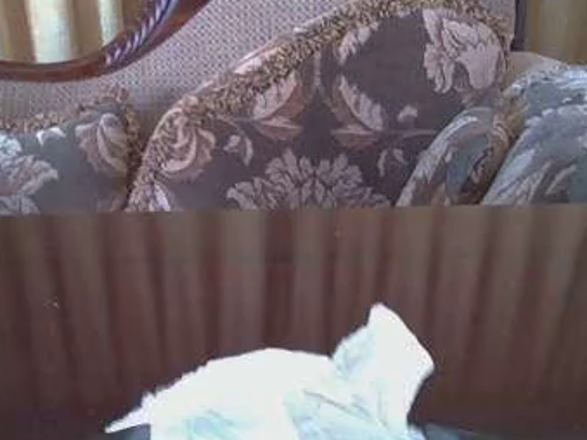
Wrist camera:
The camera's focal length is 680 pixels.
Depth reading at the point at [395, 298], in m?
approx. 0.34 meters
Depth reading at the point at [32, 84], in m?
approx. 1.49 meters
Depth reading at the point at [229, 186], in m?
approx. 1.30 meters
